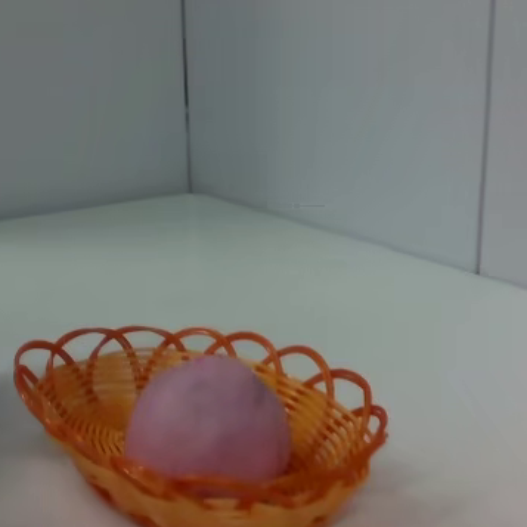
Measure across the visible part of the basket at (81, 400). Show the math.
Real size ≈ 12.4 cm
Opposite edges: (43, 425), (369, 456)
Size in pixels = sqrt((369 - 43)^2 + (456 - 425)^2) = 327 px
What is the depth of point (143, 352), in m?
0.442
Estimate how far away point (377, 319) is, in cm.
56.5
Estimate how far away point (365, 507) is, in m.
0.360
